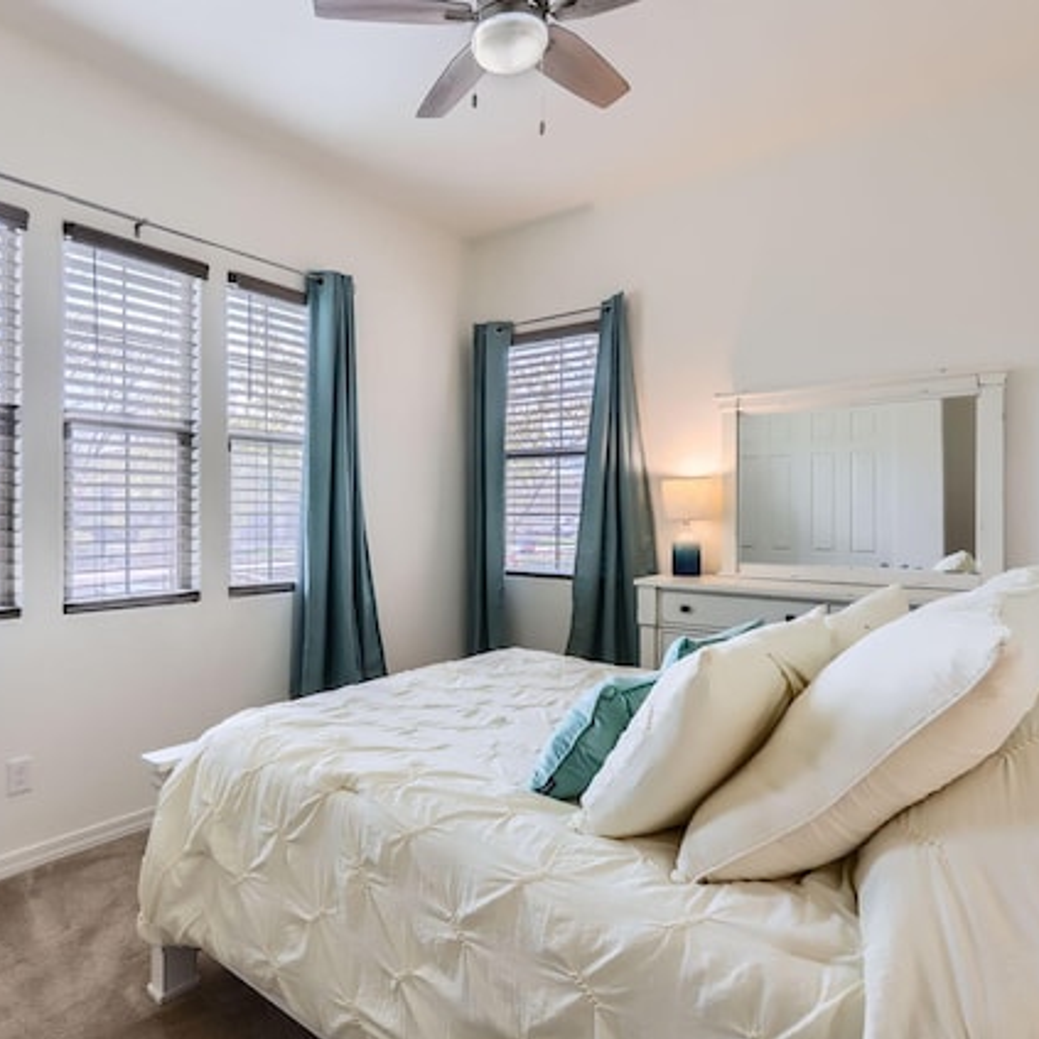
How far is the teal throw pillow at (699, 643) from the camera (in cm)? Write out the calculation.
Endpoints: (659, 666), (762, 620)
Actual size ≈ 25.6 cm
Apparent size = sqrt((762 - 659)^2 + (666 - 620)^2) = 113 px
Focal length ≈ 740 px
Depth = focal length * actual size / apparent size = 740 * 25.6 / 113 = 167.6 cm
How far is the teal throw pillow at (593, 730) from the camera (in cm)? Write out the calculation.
Endpoints: (624, 676), (547, 797)
Actual size ≈ 27.7 cm
Apparent size = sqrt((624 - 547)^2 + (797 - 676)^2) = 143 px
Depth = focal length * actual size / apparent size = 740 * 27.7 / 143 = 143.3 cm
